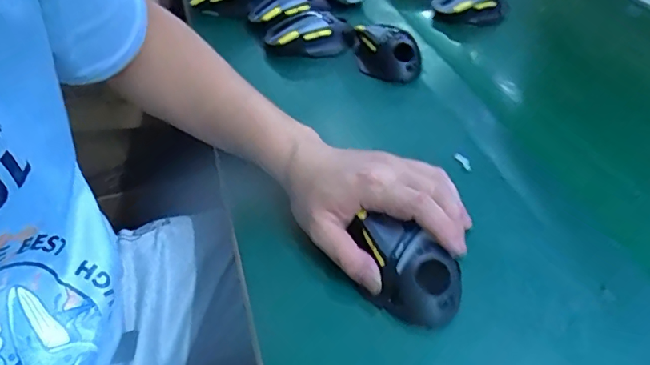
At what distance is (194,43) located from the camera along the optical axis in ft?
1.458

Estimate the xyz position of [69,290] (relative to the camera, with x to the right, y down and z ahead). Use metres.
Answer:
(-0.196, 0.083, 0.361)

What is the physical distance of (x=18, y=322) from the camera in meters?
0.319

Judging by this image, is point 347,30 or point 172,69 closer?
point 172,69

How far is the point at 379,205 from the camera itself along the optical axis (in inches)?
13.64

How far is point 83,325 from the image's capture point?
1.146 ft

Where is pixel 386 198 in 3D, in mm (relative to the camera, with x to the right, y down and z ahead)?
(44, 12, 340)

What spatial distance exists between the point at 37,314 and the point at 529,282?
360mm

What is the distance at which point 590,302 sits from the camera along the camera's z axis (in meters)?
0.342

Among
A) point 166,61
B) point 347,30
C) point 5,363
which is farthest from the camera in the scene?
point 347,30

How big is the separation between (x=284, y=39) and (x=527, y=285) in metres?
0.408

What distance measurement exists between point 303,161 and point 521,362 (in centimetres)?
21.8

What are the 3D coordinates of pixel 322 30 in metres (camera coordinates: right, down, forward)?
(-0.004, -0.193, 0.597)

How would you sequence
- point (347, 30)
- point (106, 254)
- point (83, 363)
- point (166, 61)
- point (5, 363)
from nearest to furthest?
point (5, 363) < point (83, 363) < point (106, 254) < point (166, 61) < point (347, 30)

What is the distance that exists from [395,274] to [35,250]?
0.833 feet

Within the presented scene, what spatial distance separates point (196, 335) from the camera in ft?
1.573

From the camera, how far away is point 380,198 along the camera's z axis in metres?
0.343

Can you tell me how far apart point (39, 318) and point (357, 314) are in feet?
0.743

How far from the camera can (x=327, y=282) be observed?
0.359 m

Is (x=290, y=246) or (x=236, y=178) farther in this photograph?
(x=236, y=178)

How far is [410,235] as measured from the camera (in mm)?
340

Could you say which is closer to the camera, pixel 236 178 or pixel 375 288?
pixel 375 288
